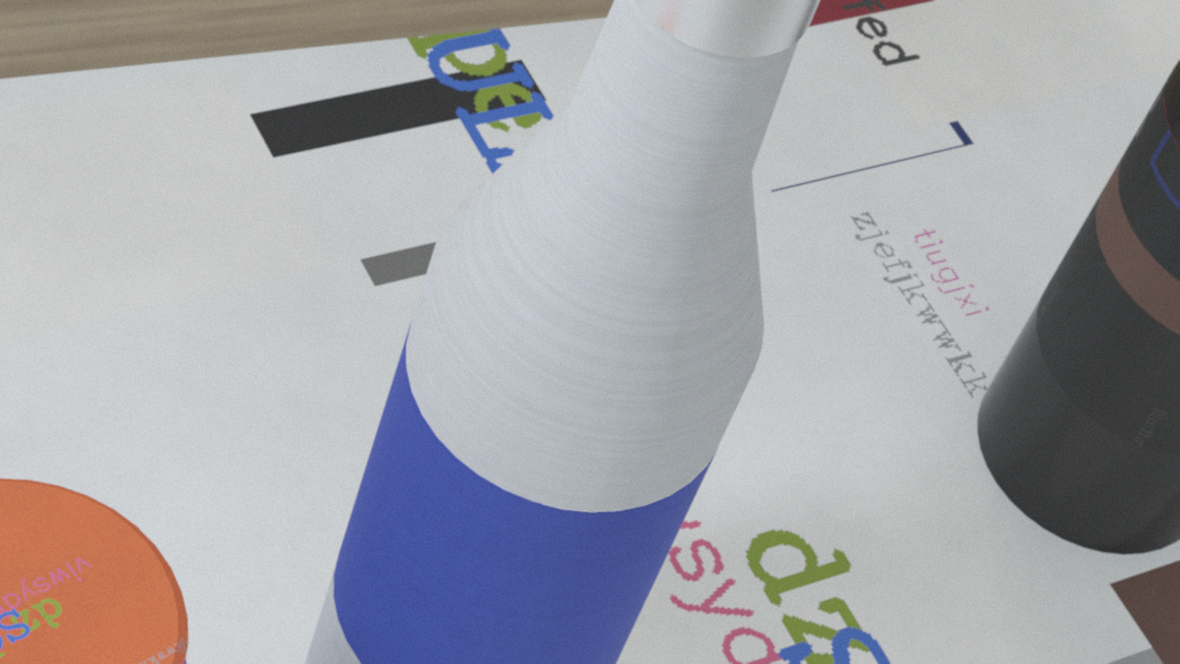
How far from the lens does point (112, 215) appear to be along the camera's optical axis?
25.51 inches

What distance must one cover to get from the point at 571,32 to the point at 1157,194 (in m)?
0.19

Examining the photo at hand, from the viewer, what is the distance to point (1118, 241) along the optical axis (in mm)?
604

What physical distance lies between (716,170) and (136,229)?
0.802 feet

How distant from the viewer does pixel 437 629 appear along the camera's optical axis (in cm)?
51.7

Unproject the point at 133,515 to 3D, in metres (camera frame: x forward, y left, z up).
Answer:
(0.597, 0.099, -0.040)

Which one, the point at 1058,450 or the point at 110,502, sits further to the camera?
the point at 1058,450

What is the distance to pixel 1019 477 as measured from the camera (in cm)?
65.5

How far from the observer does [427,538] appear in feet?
1.65

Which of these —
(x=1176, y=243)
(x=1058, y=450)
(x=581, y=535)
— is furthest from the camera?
(x=1058, y=450)

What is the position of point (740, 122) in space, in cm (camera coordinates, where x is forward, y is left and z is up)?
(43.1, -2.3, 3.3)

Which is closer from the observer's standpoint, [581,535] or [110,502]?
[581,535]

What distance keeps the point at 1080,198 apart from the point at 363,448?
8.68 inches

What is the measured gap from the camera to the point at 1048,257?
716mm

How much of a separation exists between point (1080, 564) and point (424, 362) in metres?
0.23

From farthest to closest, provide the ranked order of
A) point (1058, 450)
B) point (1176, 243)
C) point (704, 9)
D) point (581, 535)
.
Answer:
point (1058, 450), point (1176, 243), point (581, 535), point (704, 9)

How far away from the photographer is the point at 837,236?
702 mm

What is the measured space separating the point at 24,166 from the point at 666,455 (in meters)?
0.24

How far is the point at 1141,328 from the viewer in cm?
60.5

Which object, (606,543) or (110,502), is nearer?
(606,543)

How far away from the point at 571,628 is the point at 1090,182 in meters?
0.28

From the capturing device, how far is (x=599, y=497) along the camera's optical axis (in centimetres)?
47.9

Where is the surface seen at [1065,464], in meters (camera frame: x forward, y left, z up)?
(0.642, -0.111, -0.031)
